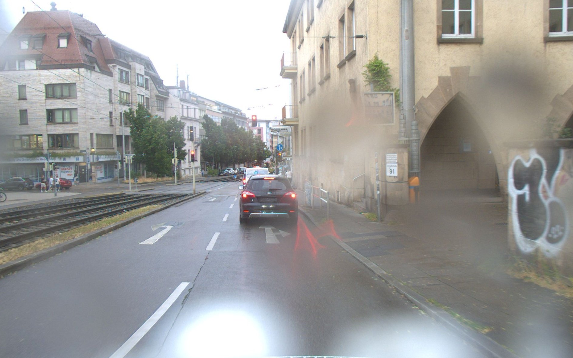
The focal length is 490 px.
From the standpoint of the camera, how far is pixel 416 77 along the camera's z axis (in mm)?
15671

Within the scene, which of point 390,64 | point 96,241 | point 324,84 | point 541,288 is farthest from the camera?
point 324,84

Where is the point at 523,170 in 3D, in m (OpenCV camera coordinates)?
(3.40, -0.12, 6.94)

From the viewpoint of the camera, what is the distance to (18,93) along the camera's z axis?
65.1 metres

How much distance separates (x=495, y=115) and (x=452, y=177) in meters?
4.02

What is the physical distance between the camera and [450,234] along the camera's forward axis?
1158cm

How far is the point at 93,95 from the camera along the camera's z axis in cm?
6614

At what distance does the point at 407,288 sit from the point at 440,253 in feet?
8.47

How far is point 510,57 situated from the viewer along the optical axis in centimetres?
1590

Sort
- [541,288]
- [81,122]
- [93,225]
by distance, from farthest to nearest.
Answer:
[81,122], [93,225], [541,288]

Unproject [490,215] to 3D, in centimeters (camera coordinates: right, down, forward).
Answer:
(607, 103, 1444)

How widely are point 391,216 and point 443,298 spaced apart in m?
7.76

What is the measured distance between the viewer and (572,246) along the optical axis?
5.99 metres

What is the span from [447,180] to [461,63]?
5.27m

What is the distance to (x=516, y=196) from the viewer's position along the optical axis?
23.8ft

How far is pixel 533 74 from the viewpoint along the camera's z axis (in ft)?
52.2

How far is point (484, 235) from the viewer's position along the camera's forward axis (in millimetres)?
11163

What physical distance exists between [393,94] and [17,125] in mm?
64692

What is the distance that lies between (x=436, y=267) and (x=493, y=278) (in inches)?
46.3

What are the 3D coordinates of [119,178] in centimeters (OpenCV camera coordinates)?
(-2170, -9, 6339)

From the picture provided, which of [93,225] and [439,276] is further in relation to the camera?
[93,225]

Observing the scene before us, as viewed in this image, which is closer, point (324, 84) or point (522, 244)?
point (522, 244)

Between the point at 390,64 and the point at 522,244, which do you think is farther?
the point at 390,64
